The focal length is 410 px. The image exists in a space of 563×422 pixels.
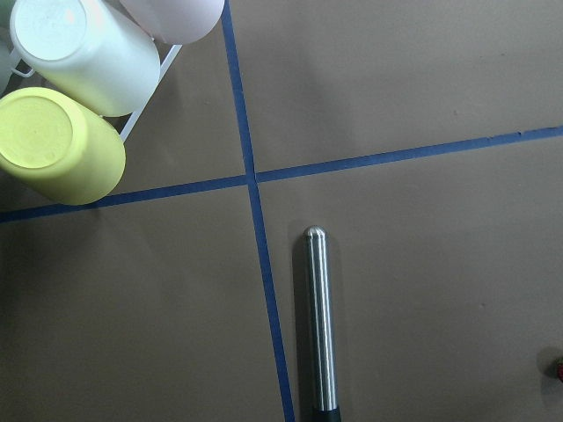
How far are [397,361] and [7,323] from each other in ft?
1.270

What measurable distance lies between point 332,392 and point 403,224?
0.573ft

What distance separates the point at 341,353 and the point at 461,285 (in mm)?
136

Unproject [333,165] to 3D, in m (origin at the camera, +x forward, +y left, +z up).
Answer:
(0.397, -0.050, 0.046)

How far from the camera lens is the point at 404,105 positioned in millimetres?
395

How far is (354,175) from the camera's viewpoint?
1.305ft

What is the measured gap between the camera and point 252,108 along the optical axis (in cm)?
39.4

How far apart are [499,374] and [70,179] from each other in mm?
420

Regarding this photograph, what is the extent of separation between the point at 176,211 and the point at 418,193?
23.6 cm

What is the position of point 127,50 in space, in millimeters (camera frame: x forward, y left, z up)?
(270, 102, 108)

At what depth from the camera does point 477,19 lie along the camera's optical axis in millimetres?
392

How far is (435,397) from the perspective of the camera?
40.6cm

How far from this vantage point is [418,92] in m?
0.395

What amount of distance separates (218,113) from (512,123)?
285 millimetres

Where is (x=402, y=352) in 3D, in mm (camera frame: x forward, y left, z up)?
(405, -119, -137)

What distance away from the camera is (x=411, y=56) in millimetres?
393

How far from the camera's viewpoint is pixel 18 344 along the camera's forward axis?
403mm

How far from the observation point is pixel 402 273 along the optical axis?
1.317 feet
